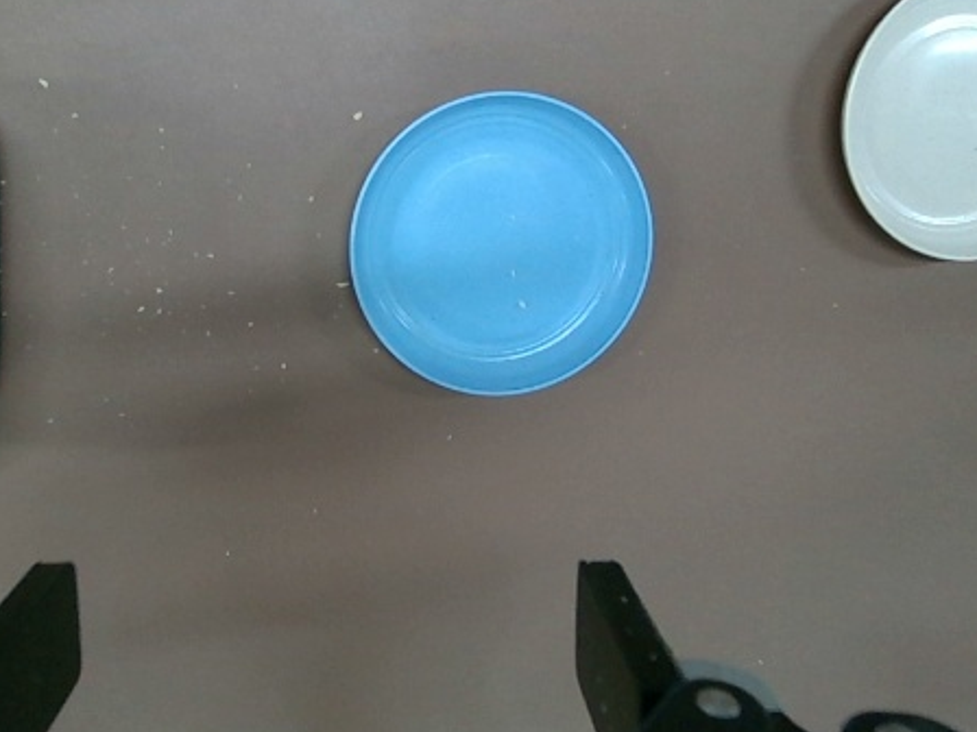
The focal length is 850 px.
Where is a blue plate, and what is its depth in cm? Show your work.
Position in the image: (500, 240)
Edges: (500, 92), (500, 393)
Apparent size = 393 - 92 = 301 px
Actual size ≈ 19.8 cm
Distance from the camera = focal length · actual size / apparent size = 850 · 19.8 / 301 = 55.9 cm
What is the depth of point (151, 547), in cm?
58.2
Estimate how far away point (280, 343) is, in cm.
56.5
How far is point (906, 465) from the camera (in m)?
0.62
